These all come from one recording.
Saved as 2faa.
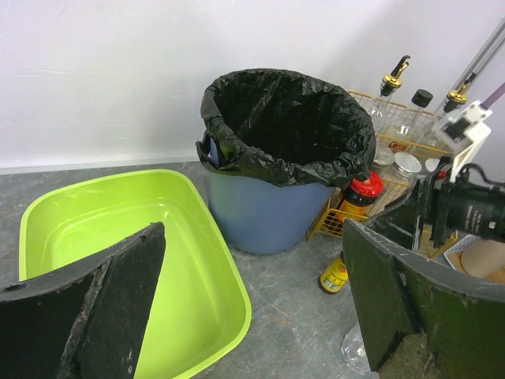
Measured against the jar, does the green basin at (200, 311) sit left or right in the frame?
left
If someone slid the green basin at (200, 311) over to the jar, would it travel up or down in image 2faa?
up
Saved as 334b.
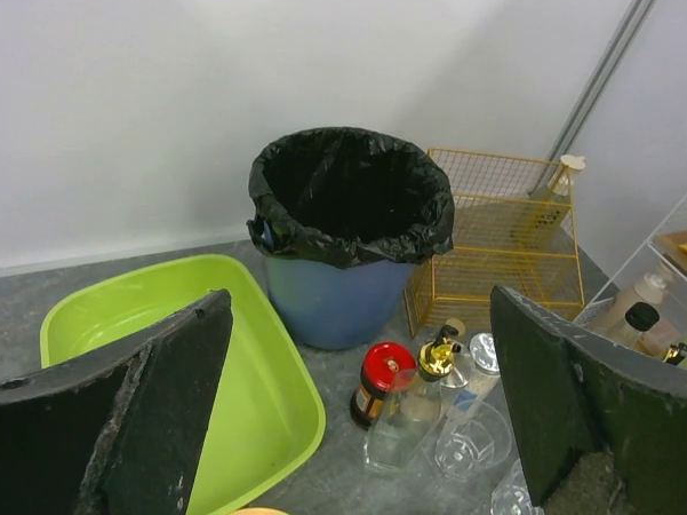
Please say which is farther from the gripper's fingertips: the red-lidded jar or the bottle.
the red-lidded jar
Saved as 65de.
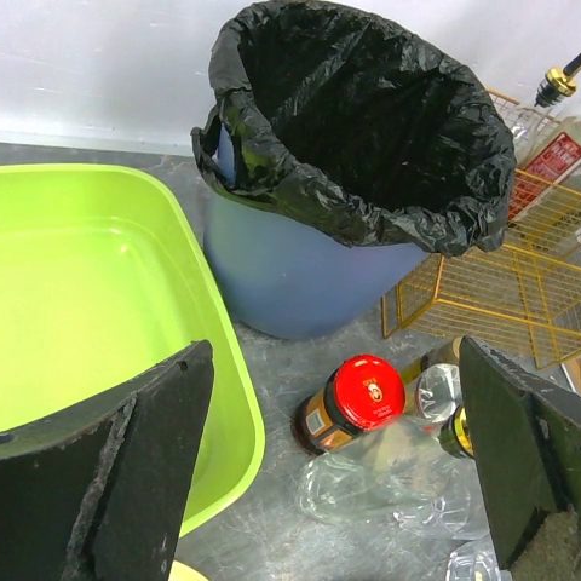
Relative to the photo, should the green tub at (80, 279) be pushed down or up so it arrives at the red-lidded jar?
down
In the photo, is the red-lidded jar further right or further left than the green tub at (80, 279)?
right
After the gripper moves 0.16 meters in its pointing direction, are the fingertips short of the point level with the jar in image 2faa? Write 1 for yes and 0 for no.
1
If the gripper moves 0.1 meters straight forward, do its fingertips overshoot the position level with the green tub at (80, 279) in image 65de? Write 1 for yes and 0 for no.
0
